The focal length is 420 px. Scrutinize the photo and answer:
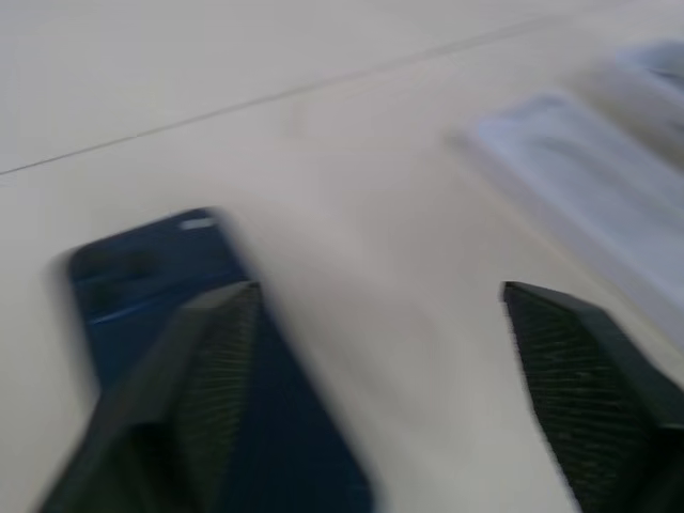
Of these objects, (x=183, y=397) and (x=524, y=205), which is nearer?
(x=183, y=397)

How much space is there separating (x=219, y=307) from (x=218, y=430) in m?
0.022

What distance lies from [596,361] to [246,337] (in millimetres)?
66

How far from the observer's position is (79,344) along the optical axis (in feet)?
0.480

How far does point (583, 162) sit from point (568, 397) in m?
0.201

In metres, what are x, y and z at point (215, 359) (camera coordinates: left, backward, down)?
(0.022, -0.072, 0.017)

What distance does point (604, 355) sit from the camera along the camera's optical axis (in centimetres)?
6.6

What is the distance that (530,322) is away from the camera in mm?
89

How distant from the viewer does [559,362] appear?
7.7 centimetres

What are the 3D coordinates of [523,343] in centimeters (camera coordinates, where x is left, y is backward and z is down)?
(-4.0, -9.2, 1.9)

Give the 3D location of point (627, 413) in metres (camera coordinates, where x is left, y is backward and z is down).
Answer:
(-0.042, -0.061, 0.023)

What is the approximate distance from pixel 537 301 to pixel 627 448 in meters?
0.033

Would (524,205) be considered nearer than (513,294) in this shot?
No

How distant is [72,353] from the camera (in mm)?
153

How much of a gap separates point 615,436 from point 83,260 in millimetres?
183

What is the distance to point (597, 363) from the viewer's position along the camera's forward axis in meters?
0.067

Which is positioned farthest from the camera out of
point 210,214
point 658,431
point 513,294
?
point 210,214

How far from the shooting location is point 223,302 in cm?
8.2

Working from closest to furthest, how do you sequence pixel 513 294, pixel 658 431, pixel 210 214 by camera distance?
pixel 658 431 → pixel 513 294 → pixel 210 214

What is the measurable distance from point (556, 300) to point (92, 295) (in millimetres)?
158

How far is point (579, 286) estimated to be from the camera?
7.75 inches

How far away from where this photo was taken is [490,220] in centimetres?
21.5

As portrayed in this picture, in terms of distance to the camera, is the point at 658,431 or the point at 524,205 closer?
the point at 658,431
